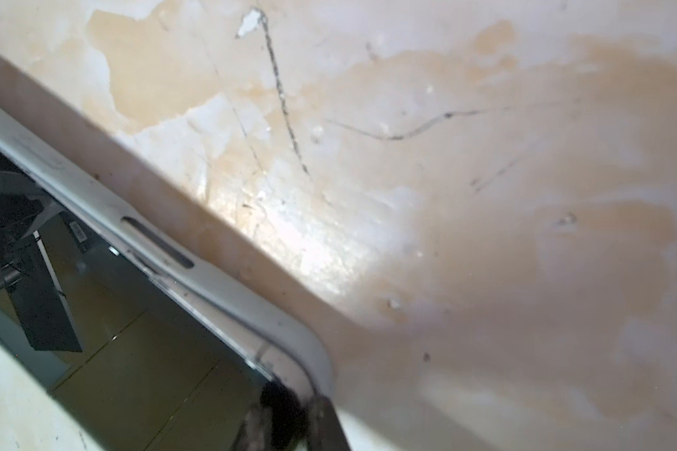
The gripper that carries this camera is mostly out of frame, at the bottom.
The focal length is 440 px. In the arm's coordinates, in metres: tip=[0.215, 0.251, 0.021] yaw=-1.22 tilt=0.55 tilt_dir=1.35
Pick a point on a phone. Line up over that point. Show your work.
Phone: at (150, 344)
Spot straight below the gripper: (282, 423)
Offset right in the image ~ -0.044 m
Offset up in the image ~ 0.001 m
Image right, in the arm's axes = (cos(yaw), sin(yaw)) = (cos(-1.22), sin(-1.22)) = (0.344, -0.939)
Image up, in the arm's axes = (-sin(yaw), cos(yaw)) = (0.939, 0.344)
Move = offset right * image right + offset up * image up = -0.044 * (0.344, -0.939) + 0.001 * (0.939, 0.344) = (-0.014, 0.042) m
Target = tip + move = (0.215, 0.251) + (-0.014, 0.042) = (0.201, 0.293) m
Length of the move = sqrt((-0.014)**2 + 0.042**2) = 0.044 m
Lined up before moving (within 0.02 m)? 0.044 >= 0.02, so no
